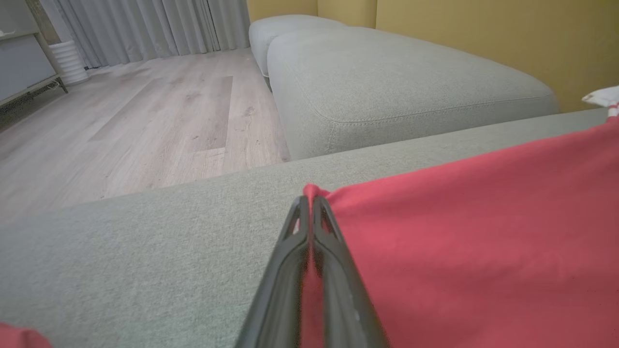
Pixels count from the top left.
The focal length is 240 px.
### What depth does the camera see the point at (343, 98) at?
Approx. 45.4 centimeters

### Between the point at (414, 165) and the point at (456, 114), which is further from where the shot was taken?
The point at (456, 114)

### From this vantage point, how far off is the point at (103, 285)?
Approx. 14.8 centimeters

### Who is nearer to the camera, the point at (97, 227) or the point at (136, 182)?
The point at (97, 227)

### Give me the depth of the point at (283, 74).
Approx. 78.4 centimeters

### Could you tell me how far apart the point at (456, 114) and the point at (103, 285) really are?
Approx. 53.7 centimeters

